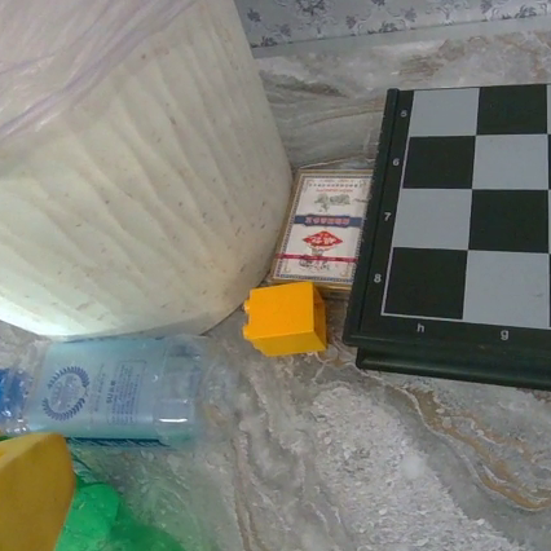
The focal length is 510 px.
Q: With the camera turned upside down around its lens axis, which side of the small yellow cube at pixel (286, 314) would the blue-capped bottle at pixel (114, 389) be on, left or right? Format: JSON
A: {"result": "right"}
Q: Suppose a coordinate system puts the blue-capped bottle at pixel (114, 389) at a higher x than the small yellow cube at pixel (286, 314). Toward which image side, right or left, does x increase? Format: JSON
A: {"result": "left"}
